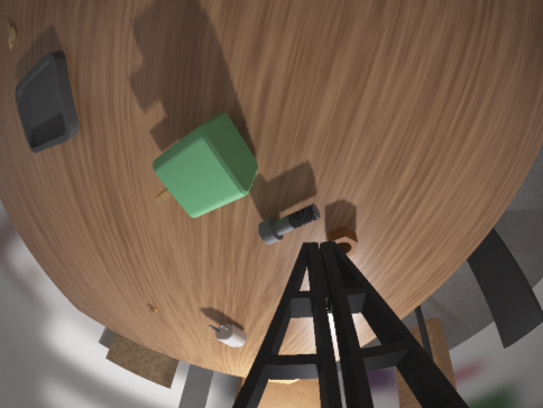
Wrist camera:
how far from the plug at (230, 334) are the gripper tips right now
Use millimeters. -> 228 millimeters
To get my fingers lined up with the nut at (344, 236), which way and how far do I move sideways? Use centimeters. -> right by 2.5 centimeters
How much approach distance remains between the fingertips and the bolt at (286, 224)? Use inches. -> 1.7 inches
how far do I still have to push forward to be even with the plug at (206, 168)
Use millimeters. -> 18 millimeters
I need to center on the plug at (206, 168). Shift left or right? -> left
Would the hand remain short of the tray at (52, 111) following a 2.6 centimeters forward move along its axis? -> yep
